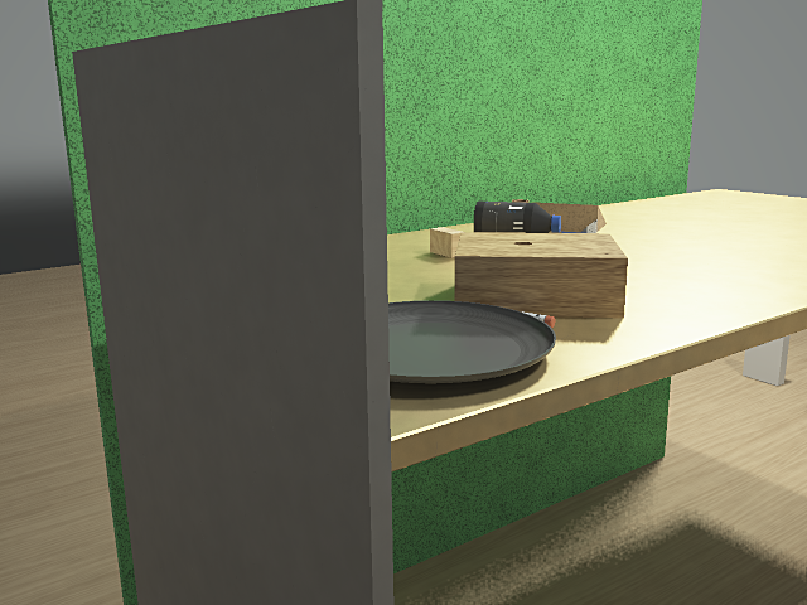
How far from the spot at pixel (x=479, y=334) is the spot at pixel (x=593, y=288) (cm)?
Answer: Around 15.9 centimeters.
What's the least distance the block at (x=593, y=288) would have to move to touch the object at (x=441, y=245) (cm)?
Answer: Around 16.3 centimeters.
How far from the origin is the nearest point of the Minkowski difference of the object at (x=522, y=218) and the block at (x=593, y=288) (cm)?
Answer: Around 26.9 centimeters.
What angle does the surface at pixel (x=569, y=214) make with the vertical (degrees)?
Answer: Around 0°.
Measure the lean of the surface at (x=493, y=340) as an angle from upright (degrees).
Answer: Around 90°.
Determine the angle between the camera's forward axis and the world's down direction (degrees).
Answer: Around 75°.
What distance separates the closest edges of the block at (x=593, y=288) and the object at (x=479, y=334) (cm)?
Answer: Around 1.1 centimeters.
